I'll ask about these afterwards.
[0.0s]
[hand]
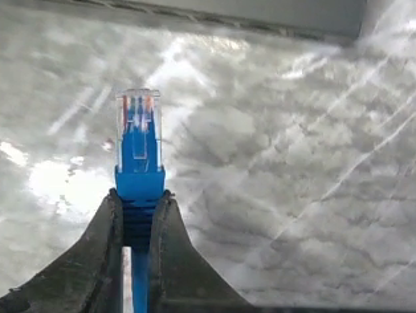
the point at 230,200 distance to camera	18 centimeters
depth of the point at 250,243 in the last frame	18 centimeters
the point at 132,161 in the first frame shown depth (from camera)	14 centimeters
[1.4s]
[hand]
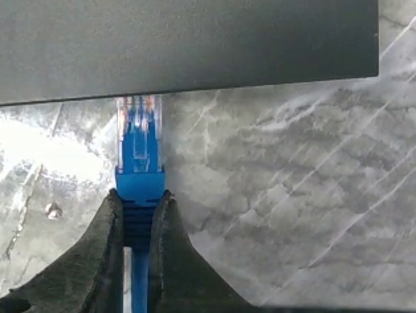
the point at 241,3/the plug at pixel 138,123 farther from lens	The plug at pixel 138,123
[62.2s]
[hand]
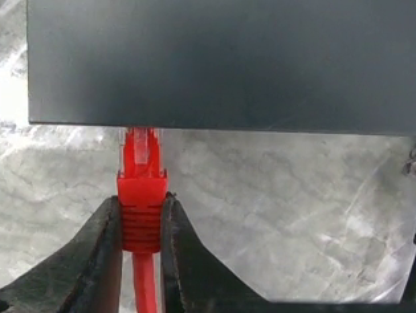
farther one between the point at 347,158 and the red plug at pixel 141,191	The point at 347,158
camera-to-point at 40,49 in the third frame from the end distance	19 centimeters
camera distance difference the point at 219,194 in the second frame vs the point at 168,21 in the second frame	3 centimeters
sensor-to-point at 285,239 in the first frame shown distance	18 centimeters
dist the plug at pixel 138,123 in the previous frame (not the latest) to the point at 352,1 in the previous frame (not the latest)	6 centimeters
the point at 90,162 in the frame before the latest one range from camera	15 centimeters
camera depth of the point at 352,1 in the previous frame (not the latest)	12 centimeters
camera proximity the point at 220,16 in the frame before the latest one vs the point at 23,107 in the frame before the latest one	The point at 220,16 in the frame before the latest one
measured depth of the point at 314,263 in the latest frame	17 centimeters
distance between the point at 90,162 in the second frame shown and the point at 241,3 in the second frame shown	6 centimeters
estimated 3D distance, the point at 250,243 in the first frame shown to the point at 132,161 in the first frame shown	6 centimeters
